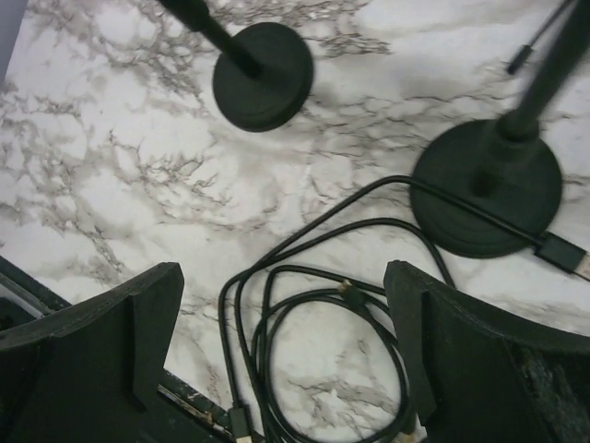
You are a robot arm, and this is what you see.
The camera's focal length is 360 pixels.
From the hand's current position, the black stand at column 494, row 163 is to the right.
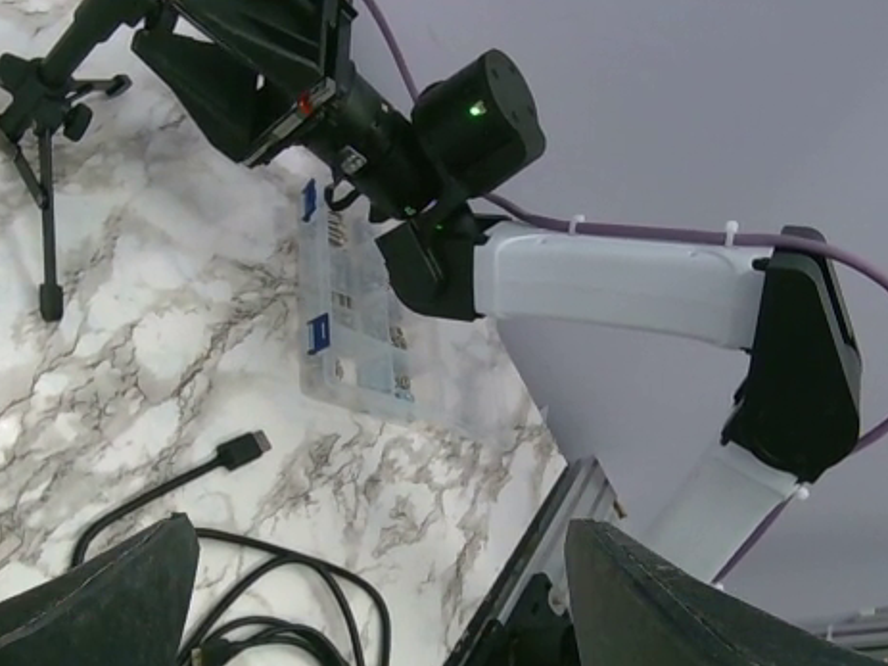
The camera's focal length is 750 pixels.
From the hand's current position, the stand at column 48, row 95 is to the left.
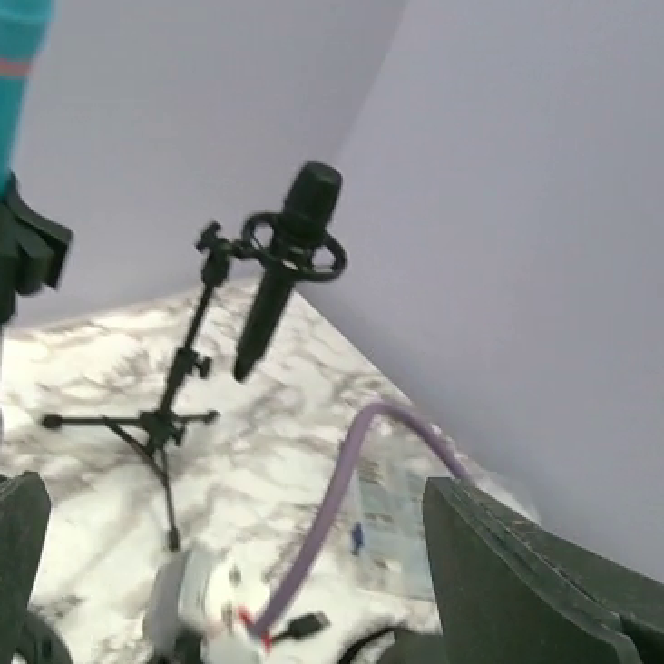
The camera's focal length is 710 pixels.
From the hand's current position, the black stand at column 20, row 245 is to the left.
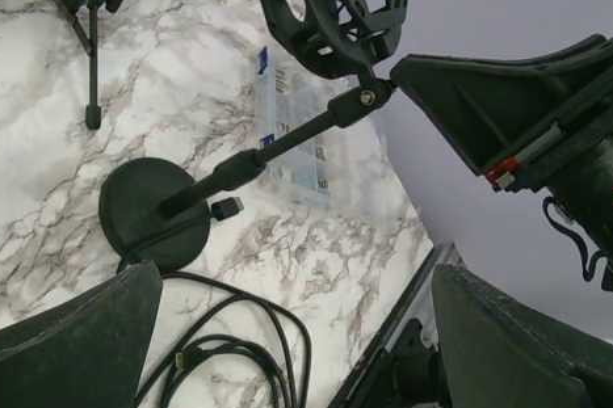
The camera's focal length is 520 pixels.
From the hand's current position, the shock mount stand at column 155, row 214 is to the left.
